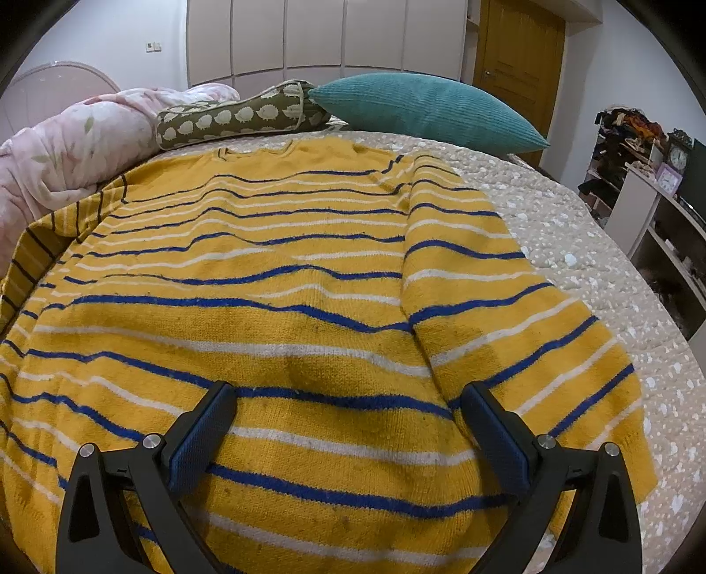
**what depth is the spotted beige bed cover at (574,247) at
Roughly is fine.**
That's 0.21m.

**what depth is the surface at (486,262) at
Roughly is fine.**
That's 0.16m.

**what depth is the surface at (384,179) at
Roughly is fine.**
That's 0.25m.

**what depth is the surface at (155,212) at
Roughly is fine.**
That's 0.23m.

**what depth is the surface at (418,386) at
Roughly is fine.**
That's 0.10m.

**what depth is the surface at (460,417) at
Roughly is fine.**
That's 0.10m.

